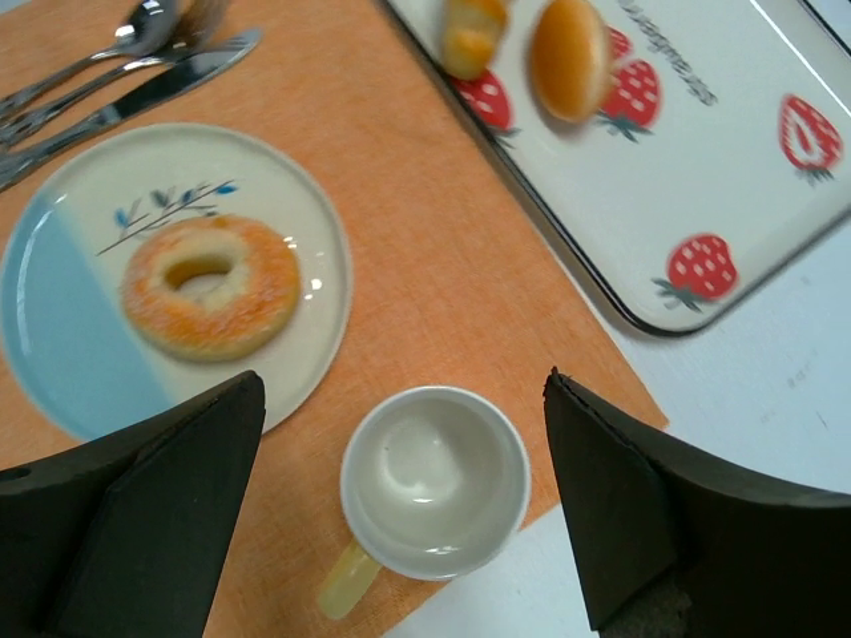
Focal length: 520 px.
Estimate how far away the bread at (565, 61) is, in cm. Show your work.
Actual size ~ 5.6 cm
Endpoints: (529, 61), (612, 61)
Apparent size = 612 - 529 = 83 px
Distance from the camera = focal length * actual size / apparent size = 520 * 5.6 / 83 = 35.1 cm
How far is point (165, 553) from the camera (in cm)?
9.3
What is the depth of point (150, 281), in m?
0.282
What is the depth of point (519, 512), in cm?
22.0
